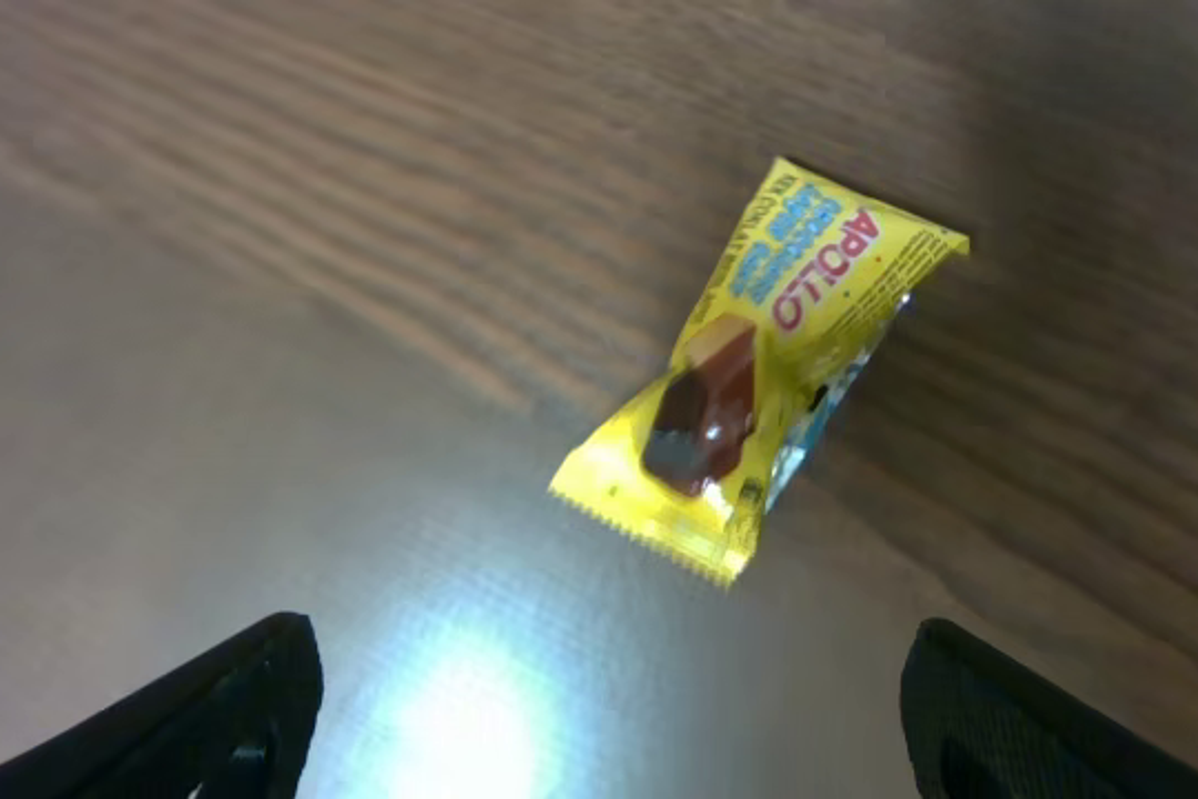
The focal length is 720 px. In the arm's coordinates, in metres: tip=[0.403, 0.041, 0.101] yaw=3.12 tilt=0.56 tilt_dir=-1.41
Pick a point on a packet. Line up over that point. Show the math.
Packet: at (677, 473)
Going straight down, the gripper lands at: (647, 554)
Error right in the picture ≈ 0.010 m
Error up in the picture ≈ 0.023 m
Picture right, in the arm's axes = (cos(yaw), sin(yaw)) = (cos(3.12), sin(3.12)) = (-1.000, 0.022)
Picture up, in the arm's axes = (-sin(yaw), cos(yaw)) = (-0.022, -1.000)
Move = error right × picture right + error up × picture up = 0.010 × (-1.000, 0.022) + 0.023 × (-0.022, -1.000) = (-0.011, -0.023) m
Goal = tip + move = (0.403, 0.041) + (-0.011, -0.023) = (0.392, 0.018) m
Distance to move = √((-0.011)² + (-0.023)²) = 0.025 m
Lined up already (within 0.02 m)? 0.025 ≥ 0.02, so no
